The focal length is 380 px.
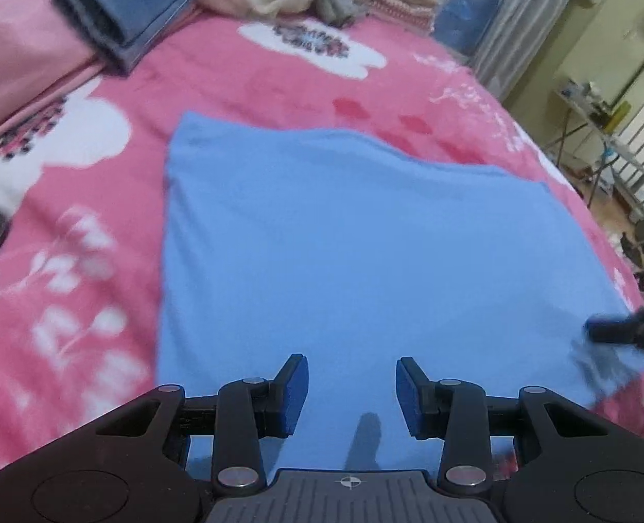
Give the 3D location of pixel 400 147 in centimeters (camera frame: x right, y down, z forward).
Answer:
(8.1, -12.0, 38.5)

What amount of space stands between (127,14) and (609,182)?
2944mm

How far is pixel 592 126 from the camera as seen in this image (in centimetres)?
153.4

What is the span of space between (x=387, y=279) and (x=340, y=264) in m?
0.032

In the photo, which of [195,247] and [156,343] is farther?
[195,247]

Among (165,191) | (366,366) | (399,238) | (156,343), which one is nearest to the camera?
(156,343)

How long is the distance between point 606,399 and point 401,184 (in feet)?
0.891

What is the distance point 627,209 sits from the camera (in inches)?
88.99

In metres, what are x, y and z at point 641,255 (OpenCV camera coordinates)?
(1.703, -0.046, 1.536)

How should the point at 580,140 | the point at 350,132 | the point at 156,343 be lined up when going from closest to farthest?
the point at 156,343 < the point at 350,132 < the point at 580,140

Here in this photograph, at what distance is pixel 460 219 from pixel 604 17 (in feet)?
6.975

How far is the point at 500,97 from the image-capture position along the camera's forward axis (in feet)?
5.526

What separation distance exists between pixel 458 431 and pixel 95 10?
0.396 m

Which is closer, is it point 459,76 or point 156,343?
point 156,343

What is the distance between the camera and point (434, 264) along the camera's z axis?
26.9 cm

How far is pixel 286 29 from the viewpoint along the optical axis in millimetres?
528

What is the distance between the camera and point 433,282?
25.7 cm

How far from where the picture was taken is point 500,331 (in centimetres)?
25.0

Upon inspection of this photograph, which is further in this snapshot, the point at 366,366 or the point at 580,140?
the point at 580,140

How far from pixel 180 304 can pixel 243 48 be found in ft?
1.216

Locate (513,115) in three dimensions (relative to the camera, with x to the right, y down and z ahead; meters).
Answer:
(1.058, -0.832, 1.852)

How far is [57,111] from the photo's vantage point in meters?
0.246

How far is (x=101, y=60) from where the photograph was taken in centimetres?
28.6
